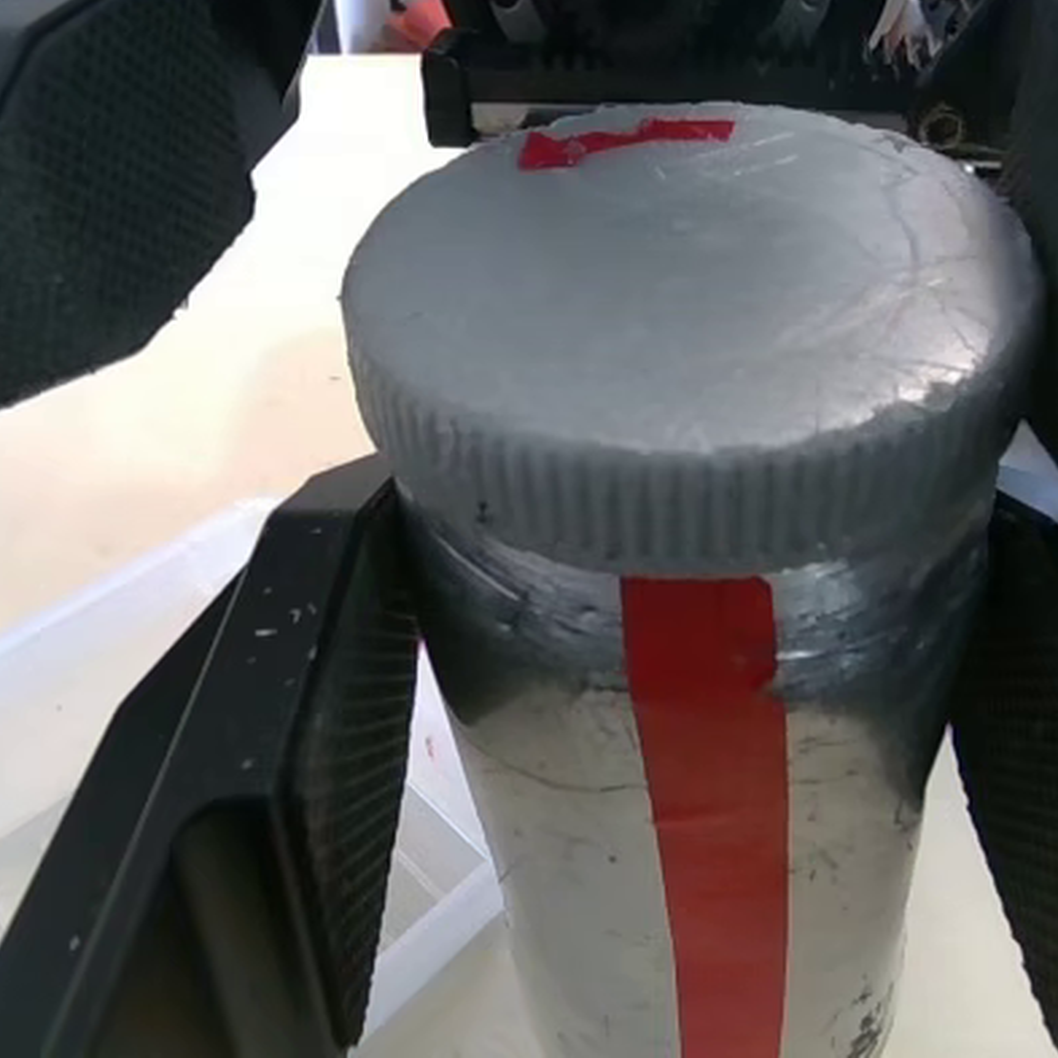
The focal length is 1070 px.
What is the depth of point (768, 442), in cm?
5.7
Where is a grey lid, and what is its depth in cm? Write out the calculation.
Position in the image: (741, 356)
Opposite edges: (348, 340), (1032, 340)
Size in pixels = 1032 - 348 = 684 px
True size ≈ 4.2 cm
Distance from the camera = focal length · true size / size in pixels = 1070 · 4.2 / 684 = 6.6 cm
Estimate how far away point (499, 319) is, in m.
0.07
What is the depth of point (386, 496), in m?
0.08
